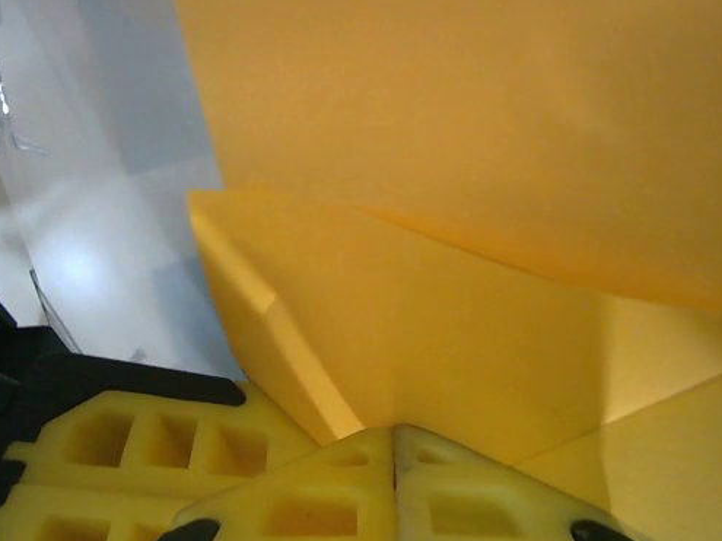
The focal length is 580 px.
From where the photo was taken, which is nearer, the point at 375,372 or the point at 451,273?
the point at 451,273

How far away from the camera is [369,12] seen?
0.07 meters

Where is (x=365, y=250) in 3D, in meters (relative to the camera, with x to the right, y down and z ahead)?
(0.001, -0.003, 0.082)

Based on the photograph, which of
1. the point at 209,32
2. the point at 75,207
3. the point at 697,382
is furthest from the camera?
the point at 75,207

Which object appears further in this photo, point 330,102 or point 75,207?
point 75,207

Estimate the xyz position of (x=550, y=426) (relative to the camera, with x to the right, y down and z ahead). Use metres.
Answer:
(0.022, 0.018, 0.066)

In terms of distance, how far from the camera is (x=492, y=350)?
6.9 centimetres

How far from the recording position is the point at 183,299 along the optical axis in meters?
0.18

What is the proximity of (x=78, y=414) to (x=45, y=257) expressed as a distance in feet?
1.38

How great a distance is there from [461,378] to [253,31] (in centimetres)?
5.8

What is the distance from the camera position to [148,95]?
0.14 meters

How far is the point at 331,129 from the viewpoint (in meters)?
0.08

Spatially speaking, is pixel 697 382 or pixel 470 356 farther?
pixel 470 356

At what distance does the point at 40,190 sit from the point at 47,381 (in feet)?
0.99

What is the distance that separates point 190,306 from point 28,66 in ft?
0.52

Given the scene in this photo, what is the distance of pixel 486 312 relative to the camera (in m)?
0.07

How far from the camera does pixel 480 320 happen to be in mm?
69

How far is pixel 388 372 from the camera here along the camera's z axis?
8.9 cm

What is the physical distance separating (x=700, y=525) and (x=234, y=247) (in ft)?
0.28

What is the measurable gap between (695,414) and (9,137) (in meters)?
0.45

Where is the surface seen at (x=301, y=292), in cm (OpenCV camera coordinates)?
(-1.0, 0.4, 10.1)

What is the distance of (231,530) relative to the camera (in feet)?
0.21

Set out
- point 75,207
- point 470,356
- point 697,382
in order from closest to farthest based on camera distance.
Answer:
point 697,382 < point 470,356 < point 75,207
